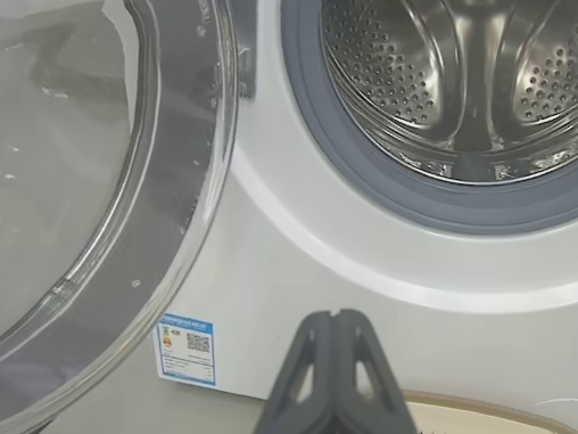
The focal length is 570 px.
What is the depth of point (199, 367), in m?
0.605
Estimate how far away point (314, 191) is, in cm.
48.4
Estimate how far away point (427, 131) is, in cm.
48.4
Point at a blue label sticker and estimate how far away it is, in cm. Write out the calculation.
Location: (187, 334)
Opposite edges: (157, 349), (213, 349)
Size in the image = 213 - 157 = 56 px
True size ≈ 6.2 cm
Distance = focal length × true size / size in the image = 570 × 6.2 / 56 = 63.1 cm
